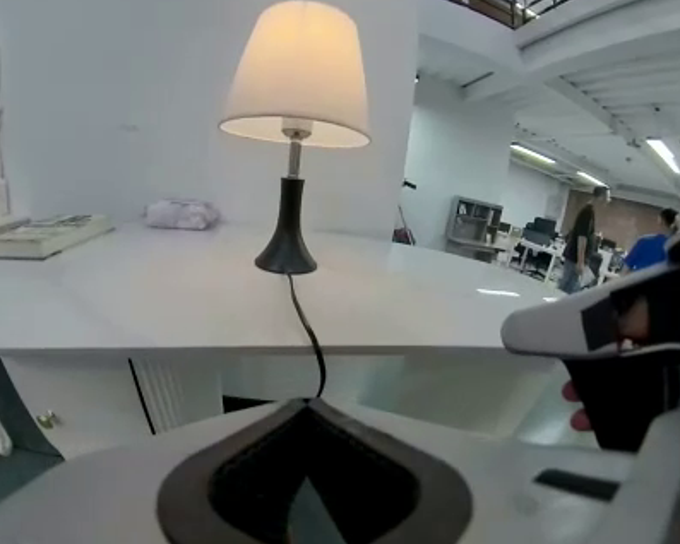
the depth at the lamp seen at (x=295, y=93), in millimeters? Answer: 249 mm
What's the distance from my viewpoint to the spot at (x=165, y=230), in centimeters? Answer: 53.0 cm
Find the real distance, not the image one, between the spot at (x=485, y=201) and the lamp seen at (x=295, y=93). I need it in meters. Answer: 4.302 m
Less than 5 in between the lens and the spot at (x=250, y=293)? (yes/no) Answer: no
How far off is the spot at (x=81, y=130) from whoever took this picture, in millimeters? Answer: 484 mm
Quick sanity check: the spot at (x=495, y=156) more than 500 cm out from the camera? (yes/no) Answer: no
